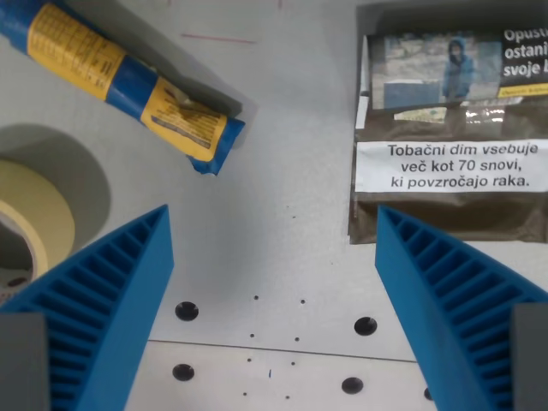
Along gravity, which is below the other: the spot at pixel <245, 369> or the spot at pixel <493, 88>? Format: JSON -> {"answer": "spot at pixel <245, 369>"}
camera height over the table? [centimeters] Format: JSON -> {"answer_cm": 32.9}
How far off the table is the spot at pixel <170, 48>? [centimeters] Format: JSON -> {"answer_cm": 0.0}
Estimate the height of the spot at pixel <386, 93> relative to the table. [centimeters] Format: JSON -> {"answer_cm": 2.5}
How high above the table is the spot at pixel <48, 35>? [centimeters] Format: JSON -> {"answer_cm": 3.3}
